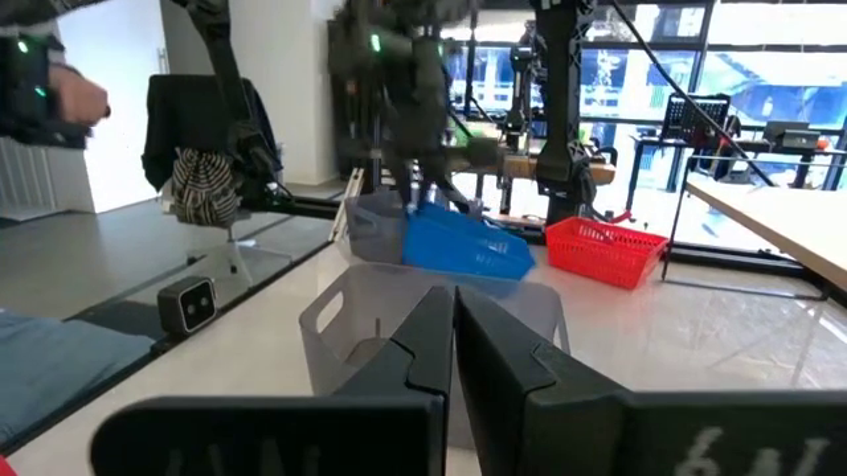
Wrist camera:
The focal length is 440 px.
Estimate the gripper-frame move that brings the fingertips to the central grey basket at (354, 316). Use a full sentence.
The TCP reaches the central grey basket at (354, 316) after a tool-frame translation of 3.1 inches left, 6.5 inches down and 11.0 inches forward.
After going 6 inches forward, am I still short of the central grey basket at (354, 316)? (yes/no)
Yes
